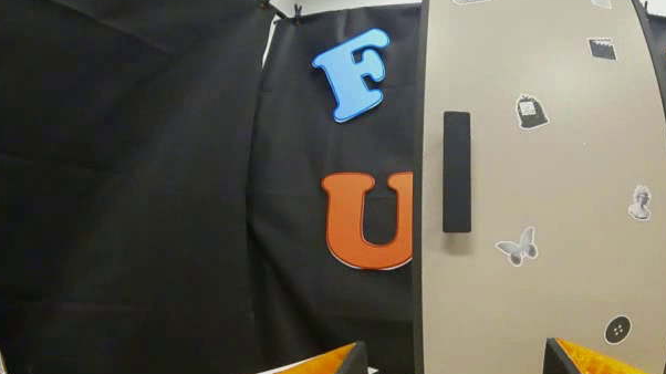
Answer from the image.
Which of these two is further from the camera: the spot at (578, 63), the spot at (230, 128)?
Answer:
The spot at (230, 128)
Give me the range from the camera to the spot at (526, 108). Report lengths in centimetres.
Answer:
35.4 centimeters
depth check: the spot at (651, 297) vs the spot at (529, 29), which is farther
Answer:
The spot at (529, 29)
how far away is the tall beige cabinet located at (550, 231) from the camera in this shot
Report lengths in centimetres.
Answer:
32.8 centimeters
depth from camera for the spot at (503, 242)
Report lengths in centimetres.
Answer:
33.9 centimeters
